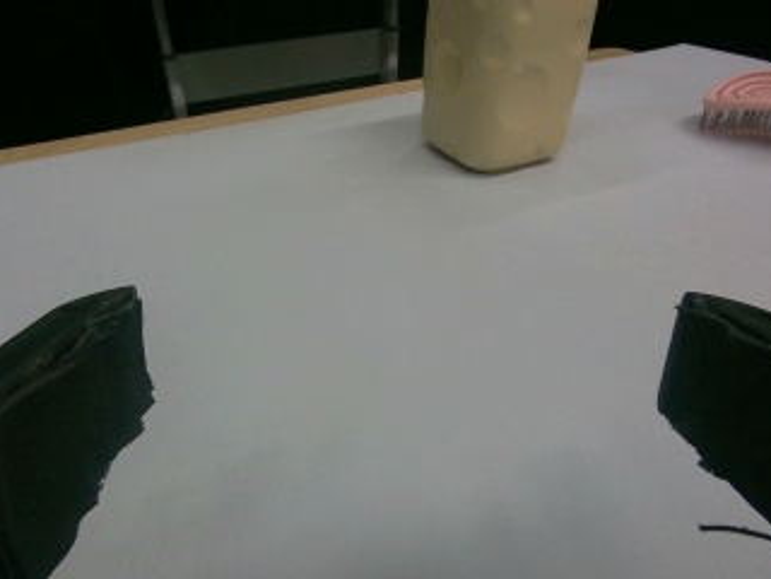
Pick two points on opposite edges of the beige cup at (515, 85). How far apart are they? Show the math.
Physical span ≈ 9.6 cm
Opposite edges: (425, 85), (577, 85)
Apparent span = 577 - 425 = 152 px
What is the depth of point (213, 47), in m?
1.663
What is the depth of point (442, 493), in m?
0.168
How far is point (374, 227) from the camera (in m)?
0.299
